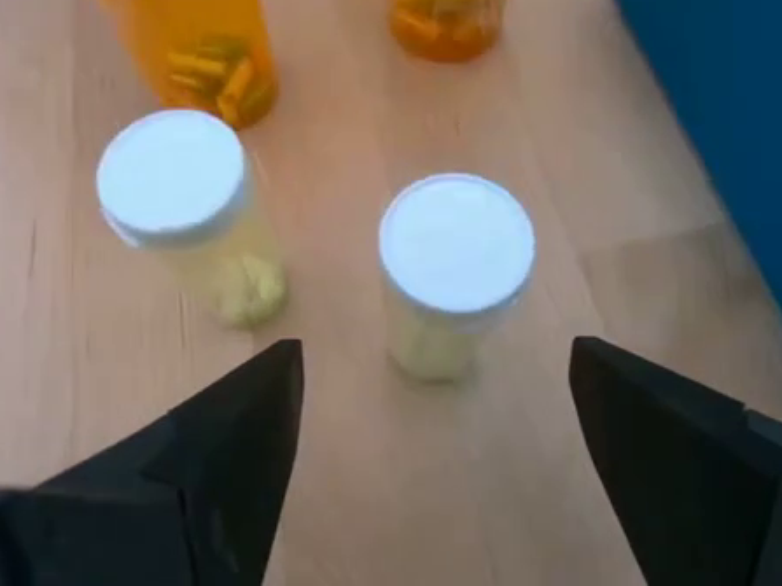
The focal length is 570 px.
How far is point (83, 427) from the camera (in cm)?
14.3
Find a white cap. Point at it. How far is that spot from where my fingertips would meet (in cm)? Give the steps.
Where the fingertips would meet: at (451, 369), depth ~ 10.9 cm
White cap: at (457, 228), depth ~ 9.6 cm
Ahead = object depth - fingertip depth = 9.6 - 10.9 = -1.3 cm
Right of the fingertips ~ 0.0 cm
Down from the fingertips ~ -2.6 cm
Distance = sqrt(ahead**2 + right**2 + down**2) = sqrt((-1.3)**2 + 0.0**2 + (-2.6)**2) = 2.9 cm
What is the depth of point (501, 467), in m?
0.139
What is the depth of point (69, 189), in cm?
17.1
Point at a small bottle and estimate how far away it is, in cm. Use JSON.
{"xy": [177, 186], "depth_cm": 9.7}
